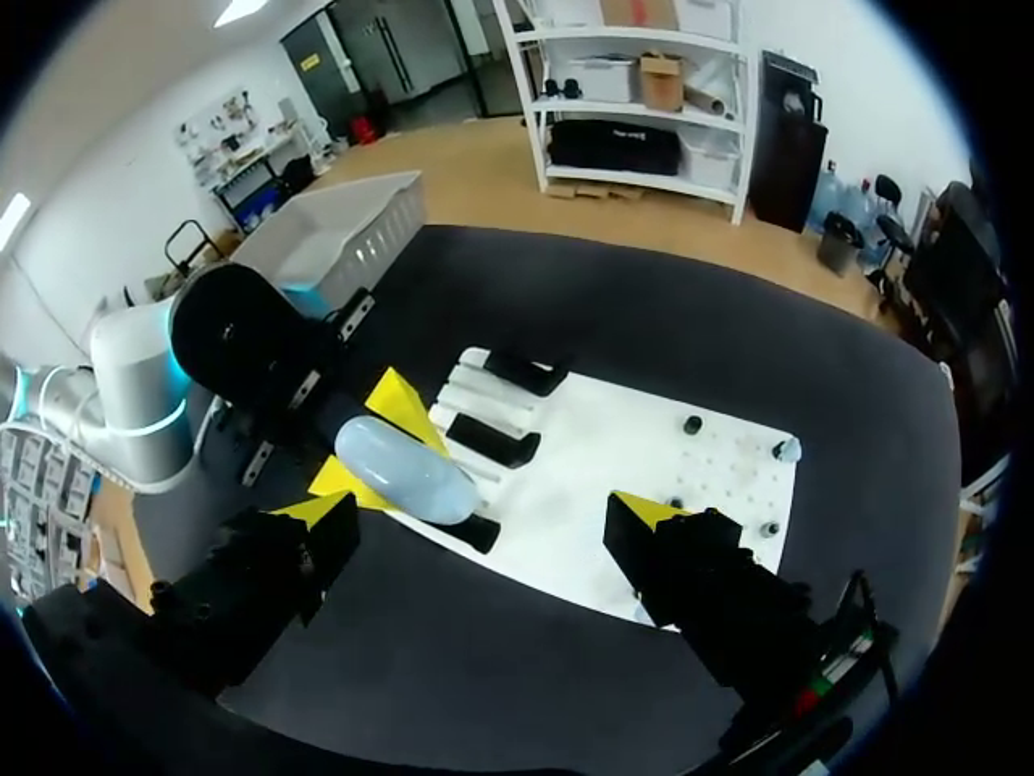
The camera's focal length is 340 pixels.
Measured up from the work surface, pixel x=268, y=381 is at 0.133 metres.
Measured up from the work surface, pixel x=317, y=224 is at 0.015 metres.
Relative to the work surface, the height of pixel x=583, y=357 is 0.000 metres.
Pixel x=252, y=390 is 0.136 metres above the work surface.
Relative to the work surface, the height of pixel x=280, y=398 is 0.127 metres.
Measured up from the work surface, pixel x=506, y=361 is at 0.029 metres.
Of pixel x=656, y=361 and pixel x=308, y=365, pixel x=656, y=361 is lower.
